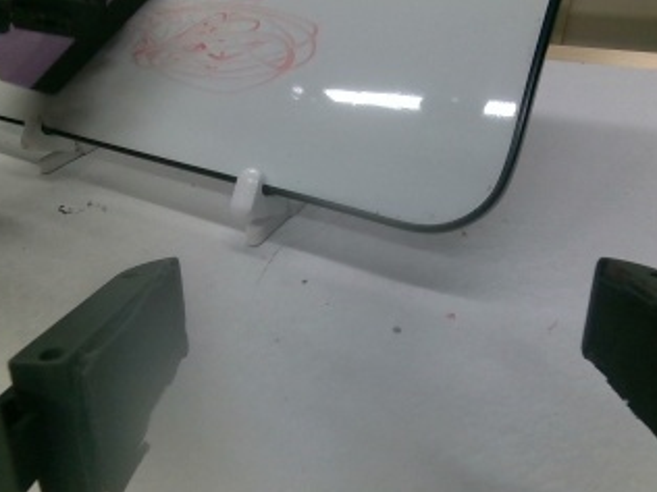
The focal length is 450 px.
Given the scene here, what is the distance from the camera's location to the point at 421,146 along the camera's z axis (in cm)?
17.3

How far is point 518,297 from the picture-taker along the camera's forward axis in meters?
0.176

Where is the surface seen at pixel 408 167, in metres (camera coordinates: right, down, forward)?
(0.031, -0.031, 0.175)

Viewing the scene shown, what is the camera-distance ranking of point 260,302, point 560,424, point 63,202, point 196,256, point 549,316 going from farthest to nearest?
point 63,202, point 196,256, point 260,302, point 549,316, point 560,424

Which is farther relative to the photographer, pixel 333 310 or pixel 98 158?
pixel 98 158

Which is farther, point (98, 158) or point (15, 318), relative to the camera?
point (98, 158)

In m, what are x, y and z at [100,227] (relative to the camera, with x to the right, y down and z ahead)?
(-0.119, -0.010, 0.240)

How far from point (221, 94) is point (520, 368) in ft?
0.576

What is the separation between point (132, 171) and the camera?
0.281 metres

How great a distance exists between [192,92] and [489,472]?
206mm

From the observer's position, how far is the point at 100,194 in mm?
265

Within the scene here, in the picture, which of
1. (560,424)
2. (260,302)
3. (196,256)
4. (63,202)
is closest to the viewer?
(560,424)

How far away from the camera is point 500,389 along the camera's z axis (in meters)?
0.148

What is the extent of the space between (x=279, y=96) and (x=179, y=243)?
8.6cm

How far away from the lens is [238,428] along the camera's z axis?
0.148 m

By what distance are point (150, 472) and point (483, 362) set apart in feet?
0.373

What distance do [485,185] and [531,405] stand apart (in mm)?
76

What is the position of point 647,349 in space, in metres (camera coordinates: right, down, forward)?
(0.055, 0.018, 0.076)

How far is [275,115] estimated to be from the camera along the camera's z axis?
0.665 feet

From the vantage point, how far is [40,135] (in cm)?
27.7

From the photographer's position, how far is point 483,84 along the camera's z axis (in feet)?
0.537

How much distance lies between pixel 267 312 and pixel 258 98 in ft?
0.319

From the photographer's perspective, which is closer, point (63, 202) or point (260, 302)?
point (260, 302)
